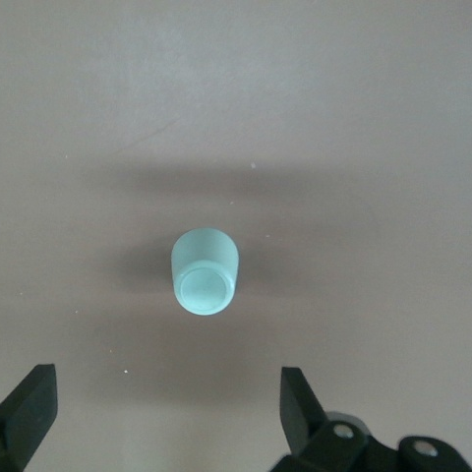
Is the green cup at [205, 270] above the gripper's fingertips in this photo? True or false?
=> true
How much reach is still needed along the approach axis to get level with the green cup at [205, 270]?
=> 0.184 metres
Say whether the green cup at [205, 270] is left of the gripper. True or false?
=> false
